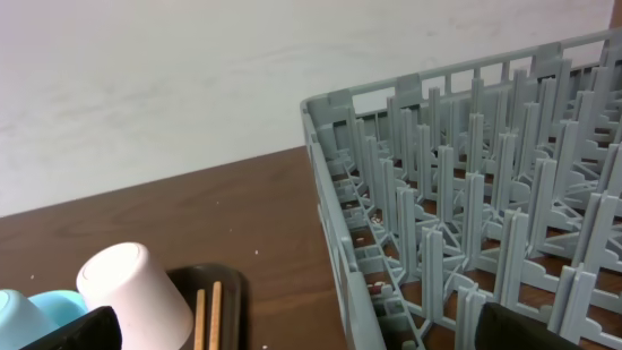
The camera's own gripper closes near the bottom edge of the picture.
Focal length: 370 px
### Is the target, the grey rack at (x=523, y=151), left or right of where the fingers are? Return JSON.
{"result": "right"}

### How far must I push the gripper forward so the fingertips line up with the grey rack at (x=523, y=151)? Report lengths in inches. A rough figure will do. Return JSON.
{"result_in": 11}

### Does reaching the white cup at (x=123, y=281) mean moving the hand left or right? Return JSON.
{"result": "left"}

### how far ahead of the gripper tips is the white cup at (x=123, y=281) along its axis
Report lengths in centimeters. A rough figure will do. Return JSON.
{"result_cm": 15}

